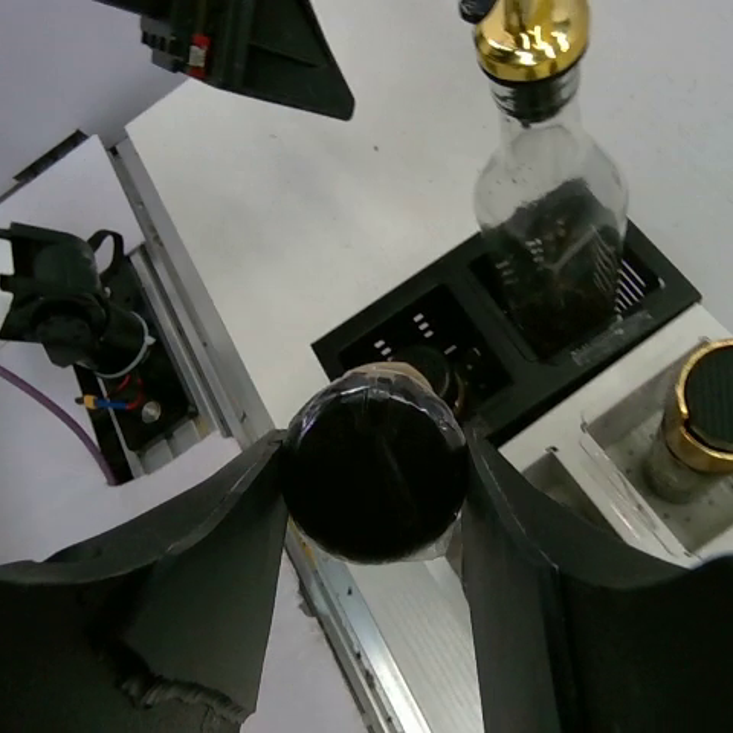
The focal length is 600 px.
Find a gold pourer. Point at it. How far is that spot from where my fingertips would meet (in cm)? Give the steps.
Where the fingertips would meet: at (378, 442), depth ≈ 14.9 cm
Gold pourer: at (530, 38), depth ≈ 17.4 cm
Forward = object depth − fingertip depth = 17.4 − 14.9 = 2.5 cm
Right of the fingertips ≈ 4.4 cm
Down from the fingertips ≈ -11.6 cm
Total distance = √(forward² + right² + down²) = √(2.5² + 4.4² + (-11.6)²) = 12.7 cm
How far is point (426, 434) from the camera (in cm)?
13.0
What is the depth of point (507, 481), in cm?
10.6
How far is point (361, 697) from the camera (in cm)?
40.7
